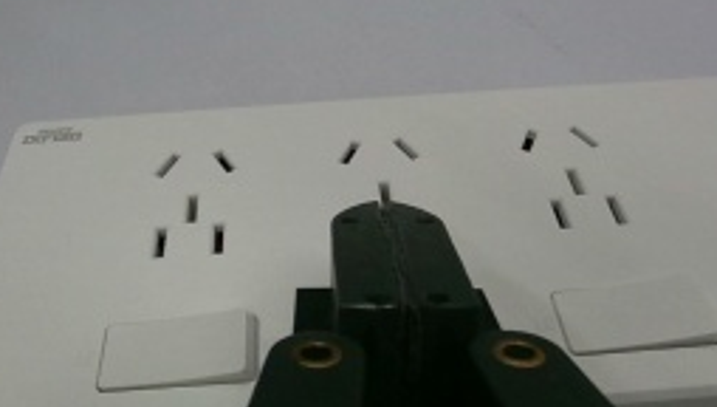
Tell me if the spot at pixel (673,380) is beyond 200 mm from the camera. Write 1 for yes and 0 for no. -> 0
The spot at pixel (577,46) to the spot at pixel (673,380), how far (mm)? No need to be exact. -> 137 mm
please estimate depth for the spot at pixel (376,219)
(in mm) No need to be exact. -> 104 mm
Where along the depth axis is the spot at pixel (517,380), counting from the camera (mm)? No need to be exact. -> 66 mm
